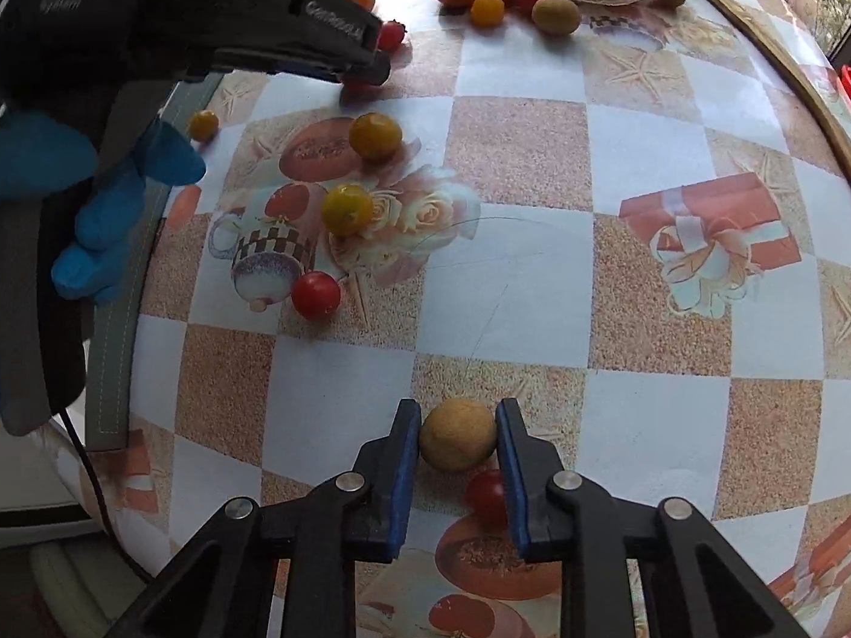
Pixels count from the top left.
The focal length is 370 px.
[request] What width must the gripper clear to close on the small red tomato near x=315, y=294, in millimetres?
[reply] 19
